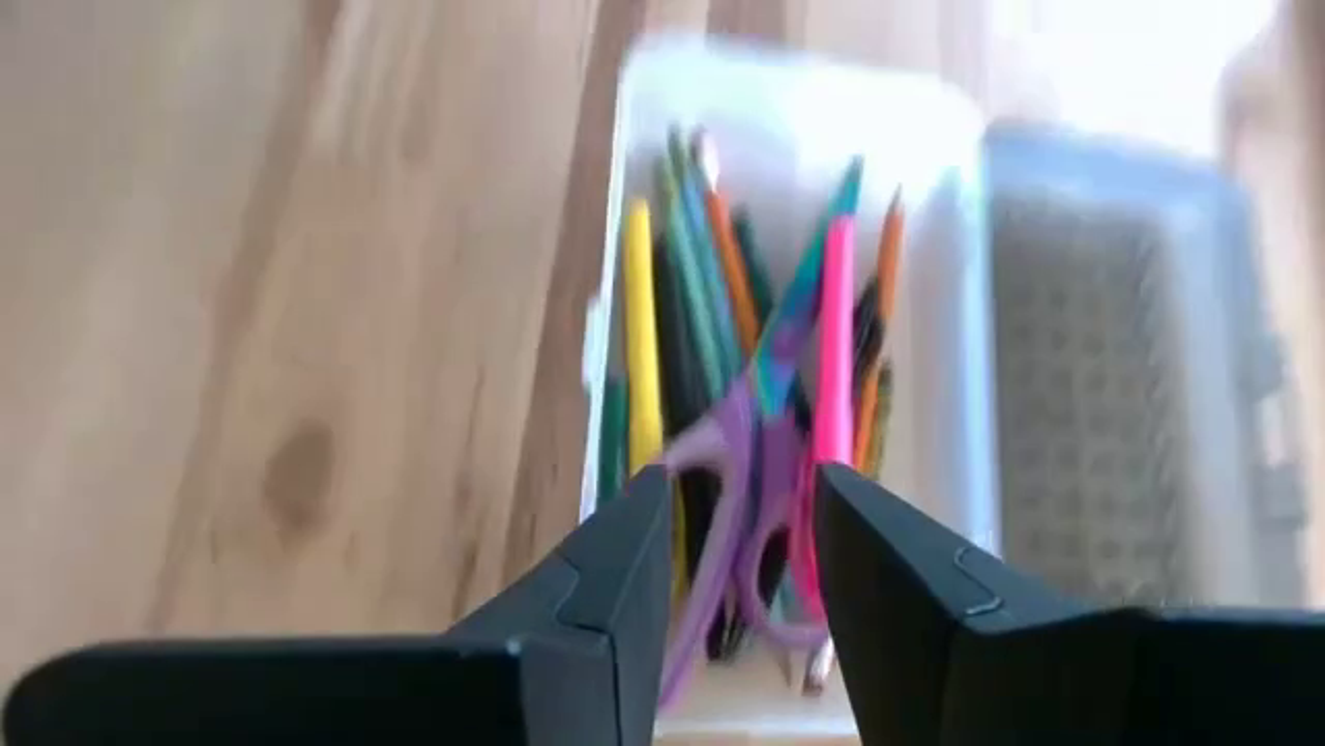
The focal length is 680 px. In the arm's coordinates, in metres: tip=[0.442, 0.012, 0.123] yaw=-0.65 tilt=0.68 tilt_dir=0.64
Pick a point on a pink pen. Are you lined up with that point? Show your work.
Pink pen: pixel (831, 355)
Where the gripper would land if lowered straight down: (626, 530)
Error right in the image ~ 0.059 m
Error up in the image ~ 0.054 m
Image right, in the arm's axes = (cos(yaw), sin(yaw)) = (cos(-0.65), sin(-0.65)) = (0.796, -0.605)
Image up, in the arm's axes = (-sin(yaw), cos(yaw)) = (0.605, 0.796)
Move = error right * image right + error up * image up = 0.059 * (0.796, -0.605) + 0.054 * (0.605, 0.796) = (0.080, 0.007) m
New position = tip + move = (0.442, 0.012) + (0.080, 0.007) = (0.522, 0.019) m
Distance to move = sqrt(0.080**2 + 0.007**2) = 0.080 m
Lined up (within 0.02 m)? 0.080 >= 0.02, so no
